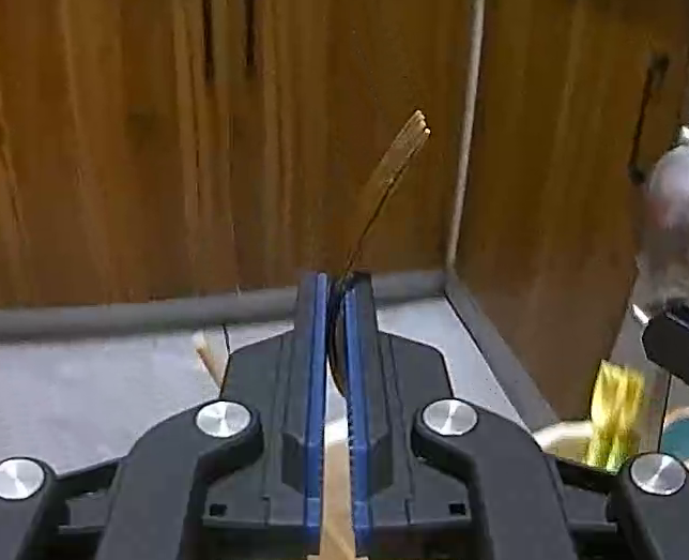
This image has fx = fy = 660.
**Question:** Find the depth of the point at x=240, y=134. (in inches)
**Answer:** about 39.3 in

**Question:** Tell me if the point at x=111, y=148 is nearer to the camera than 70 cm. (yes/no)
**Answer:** no

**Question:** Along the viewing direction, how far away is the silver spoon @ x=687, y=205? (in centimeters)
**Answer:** about 20.1 cm

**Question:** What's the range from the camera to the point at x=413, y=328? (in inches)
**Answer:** about 49.5 in

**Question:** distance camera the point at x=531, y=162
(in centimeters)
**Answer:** about 92.0 cm

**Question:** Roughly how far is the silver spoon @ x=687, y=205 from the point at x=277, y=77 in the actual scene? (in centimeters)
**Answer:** about 83.9 cm

